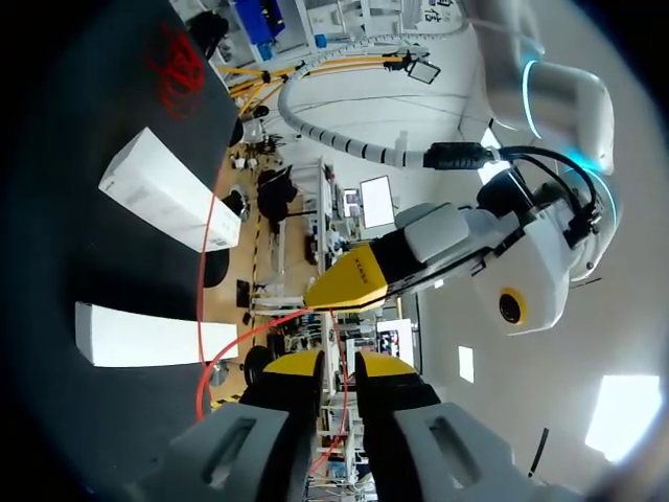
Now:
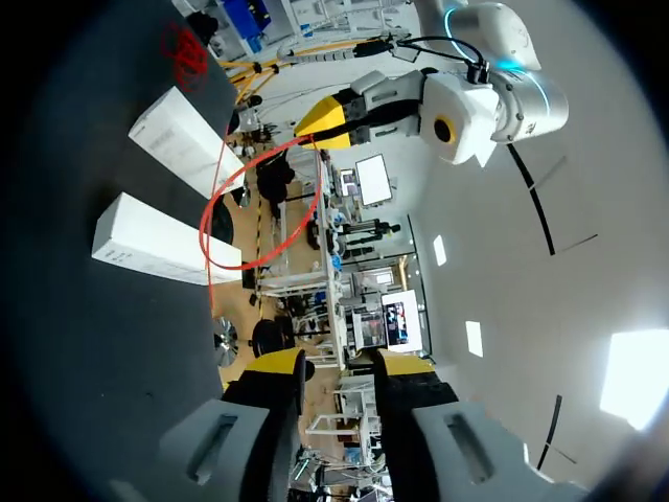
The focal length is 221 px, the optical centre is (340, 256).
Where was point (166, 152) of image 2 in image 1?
[146, 208]
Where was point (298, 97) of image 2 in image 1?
[306, 110]
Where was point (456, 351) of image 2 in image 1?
[446, 375]
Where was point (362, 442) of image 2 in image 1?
[347, 460]
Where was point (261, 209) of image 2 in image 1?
[260, 225]
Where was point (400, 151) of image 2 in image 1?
[407, 175]
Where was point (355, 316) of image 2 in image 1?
[349, 341]
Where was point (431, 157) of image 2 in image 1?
[435, 179]
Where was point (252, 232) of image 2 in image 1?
[249, 248]
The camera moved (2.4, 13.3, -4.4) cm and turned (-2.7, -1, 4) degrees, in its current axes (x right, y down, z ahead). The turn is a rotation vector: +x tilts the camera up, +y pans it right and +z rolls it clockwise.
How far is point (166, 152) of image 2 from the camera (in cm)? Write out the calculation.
Same point in image 1: (146, 208)
Lens distortion: too large to triangulate
Depth ≈ 28.5 cm
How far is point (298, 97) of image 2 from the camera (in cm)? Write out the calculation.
Same point in image 1: (306, 110)
Lens distortion: too large to triangulate
Depth ≈ 213.6 cm
